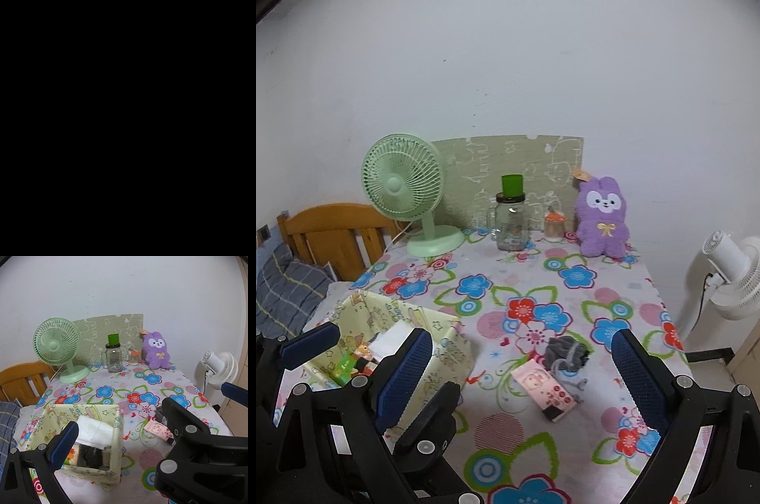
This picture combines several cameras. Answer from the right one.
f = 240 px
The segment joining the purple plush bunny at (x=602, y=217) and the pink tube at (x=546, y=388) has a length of forty-two centimetres.
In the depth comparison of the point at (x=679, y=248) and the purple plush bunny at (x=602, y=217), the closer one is the purple plush bunny at (x=602, y=217).
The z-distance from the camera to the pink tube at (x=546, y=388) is twenty-seven centimetres.
